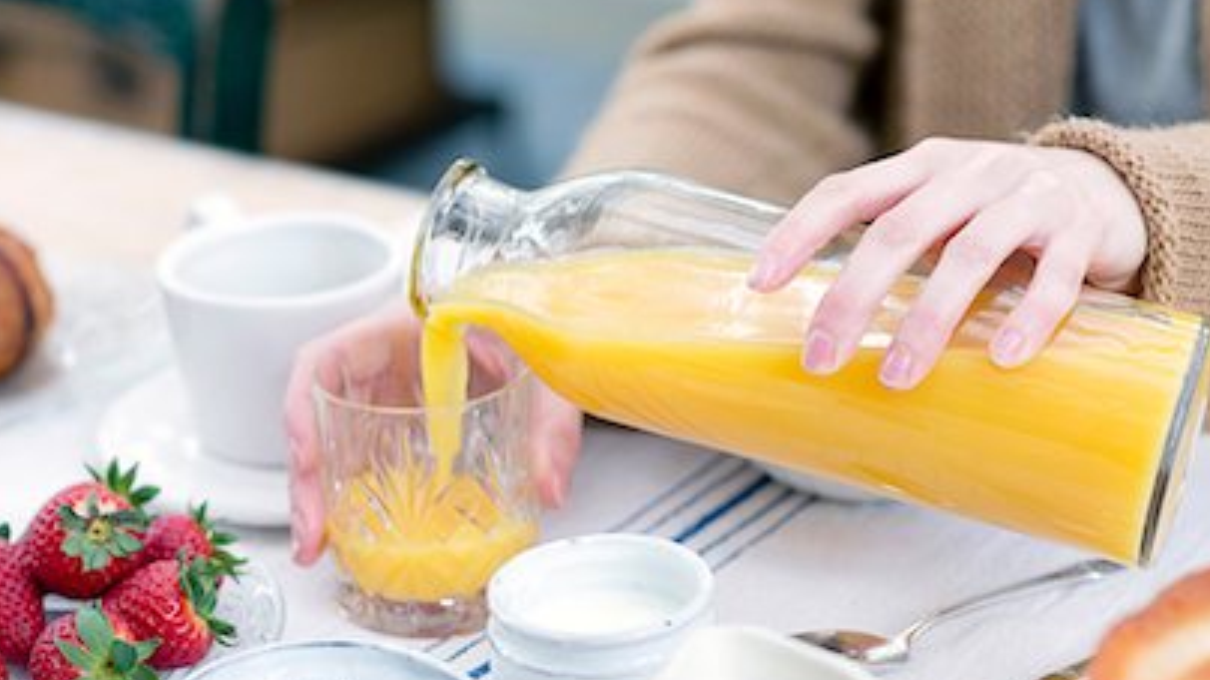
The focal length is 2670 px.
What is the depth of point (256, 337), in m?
1.009
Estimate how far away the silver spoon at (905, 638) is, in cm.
88.3
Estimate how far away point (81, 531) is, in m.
0.869
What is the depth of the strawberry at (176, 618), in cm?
84.3
